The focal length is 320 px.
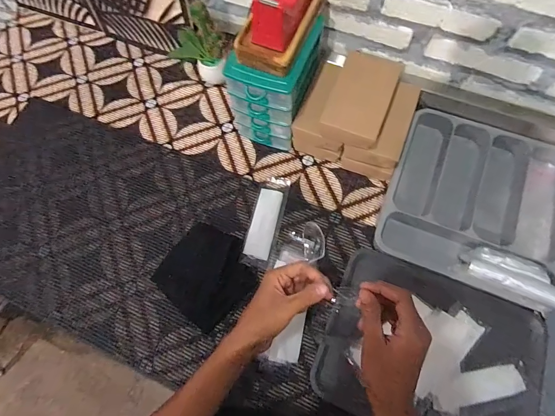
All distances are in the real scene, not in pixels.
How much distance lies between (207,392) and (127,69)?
806 millimetres

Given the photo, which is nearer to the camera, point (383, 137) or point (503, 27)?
point (503, 27)

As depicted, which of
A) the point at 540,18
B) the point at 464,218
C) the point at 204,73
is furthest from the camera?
the point at 204,73

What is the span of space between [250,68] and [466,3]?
373 millimetres

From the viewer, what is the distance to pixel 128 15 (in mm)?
777

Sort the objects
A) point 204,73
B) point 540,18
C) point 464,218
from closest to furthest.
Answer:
point 540,18
point 464,218
point 204,73

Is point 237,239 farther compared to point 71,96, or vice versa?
point 71,96

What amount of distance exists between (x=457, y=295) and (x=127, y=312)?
628mm

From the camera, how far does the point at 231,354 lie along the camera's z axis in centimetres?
36.8

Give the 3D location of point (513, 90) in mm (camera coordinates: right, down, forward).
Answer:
(457, -229, 645)

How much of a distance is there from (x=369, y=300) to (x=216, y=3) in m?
0.723

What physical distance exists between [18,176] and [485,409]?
1064 mm

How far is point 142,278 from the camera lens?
25.66 inches

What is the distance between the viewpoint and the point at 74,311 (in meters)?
0.620

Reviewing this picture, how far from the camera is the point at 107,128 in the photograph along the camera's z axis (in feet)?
2.541

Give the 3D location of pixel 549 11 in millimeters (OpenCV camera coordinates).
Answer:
(417, -301, 512)

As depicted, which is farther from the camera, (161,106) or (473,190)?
(161,106)

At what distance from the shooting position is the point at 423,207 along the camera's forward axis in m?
0.676

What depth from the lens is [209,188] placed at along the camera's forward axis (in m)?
0.715

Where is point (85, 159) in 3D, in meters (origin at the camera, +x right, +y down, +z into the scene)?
(-0.445, -0.112, 0.732)

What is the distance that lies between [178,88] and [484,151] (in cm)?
71.4

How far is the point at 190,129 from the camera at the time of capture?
0.773 m

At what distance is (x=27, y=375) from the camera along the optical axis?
130.6 cm
